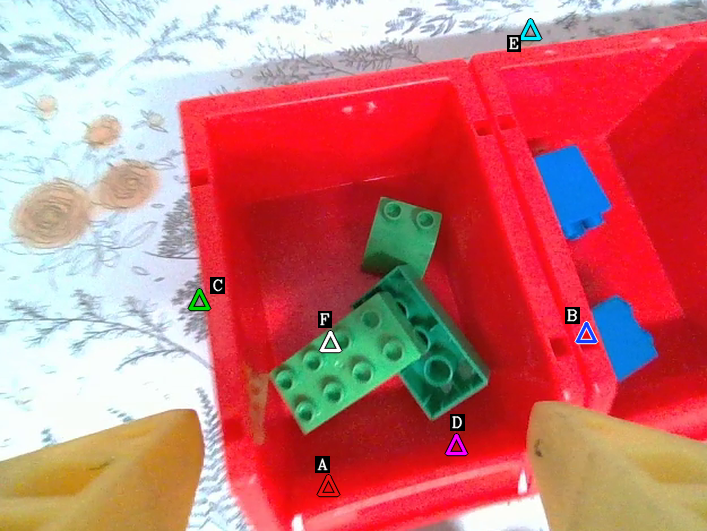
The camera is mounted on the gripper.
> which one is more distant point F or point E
point E
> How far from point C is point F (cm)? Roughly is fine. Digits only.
8
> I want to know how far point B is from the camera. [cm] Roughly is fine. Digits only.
15
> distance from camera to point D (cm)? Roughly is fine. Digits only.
19
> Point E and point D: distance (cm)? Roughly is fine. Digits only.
27
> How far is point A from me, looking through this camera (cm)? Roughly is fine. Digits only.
18
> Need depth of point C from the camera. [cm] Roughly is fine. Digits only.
23
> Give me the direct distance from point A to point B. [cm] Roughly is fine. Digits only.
11
